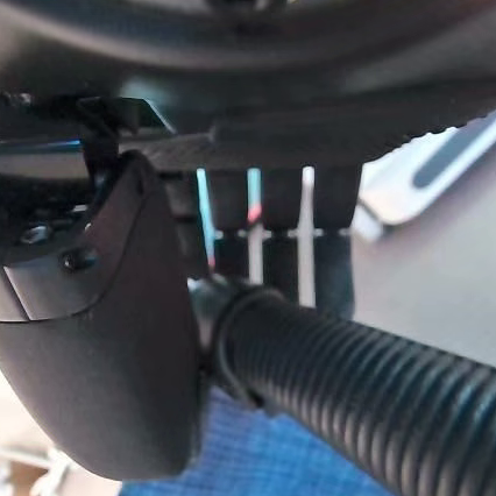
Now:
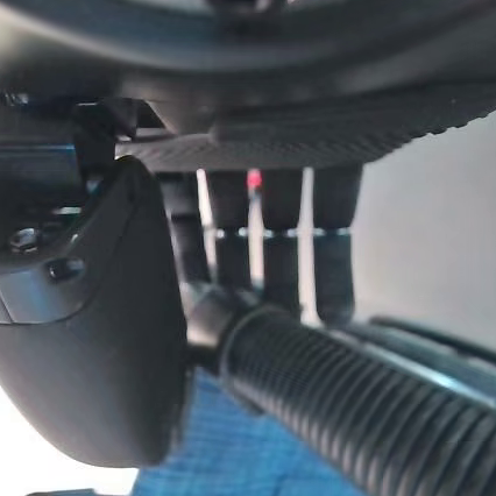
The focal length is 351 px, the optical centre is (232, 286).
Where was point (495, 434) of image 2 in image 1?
on the gripper
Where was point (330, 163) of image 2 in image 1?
on the gripper
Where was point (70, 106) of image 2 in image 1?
on the gripper
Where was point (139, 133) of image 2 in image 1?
on the gripper
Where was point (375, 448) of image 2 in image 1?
on the gripper
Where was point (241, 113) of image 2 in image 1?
on the gripper
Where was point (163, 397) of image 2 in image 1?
on the gripper
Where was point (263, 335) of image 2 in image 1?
on the gripper
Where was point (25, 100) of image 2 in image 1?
on the gripper
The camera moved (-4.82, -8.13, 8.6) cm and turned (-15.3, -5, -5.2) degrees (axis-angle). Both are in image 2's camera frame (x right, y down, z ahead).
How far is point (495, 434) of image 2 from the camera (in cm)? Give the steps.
Same point in image 1: it moves with the camera, so can't triangulate
Depth ≈ 4.6 cm
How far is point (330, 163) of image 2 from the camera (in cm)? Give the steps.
Same point in image 1: it moves with the camera, so can't triangulate
Depth ≈ 7.4 cm
